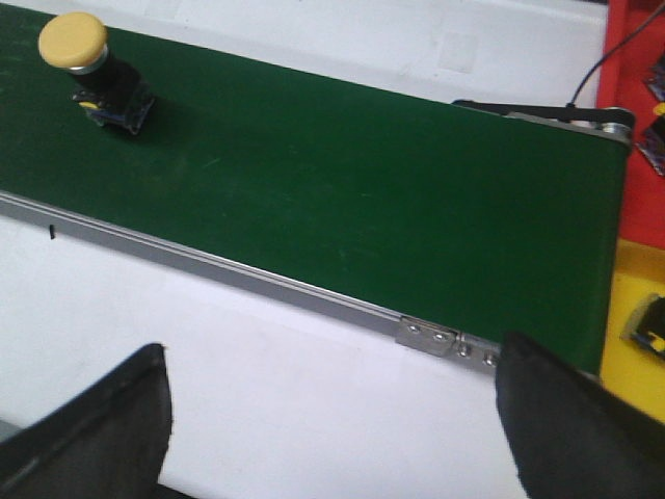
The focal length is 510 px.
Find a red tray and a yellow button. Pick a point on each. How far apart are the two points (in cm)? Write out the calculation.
Red tray: at (621, 88), depth: about 42.3 cm
Yellow button: at (73, 38), depth: about 29.1 cm
Gap in the image plane: about 38.4 cm
Depth gap = 42.3 - 29.1 = 13.2 cm
Total distance = sqrt(gap in the image plane^2 + depth gap^2) = sqrt(38.4^2 + 13.2^2) = 40.6 cm
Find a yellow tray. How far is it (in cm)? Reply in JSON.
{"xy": [631, 371], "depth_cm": 34.1}
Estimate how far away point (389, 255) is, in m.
0.308
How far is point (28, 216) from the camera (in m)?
0.413
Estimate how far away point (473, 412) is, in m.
0.338
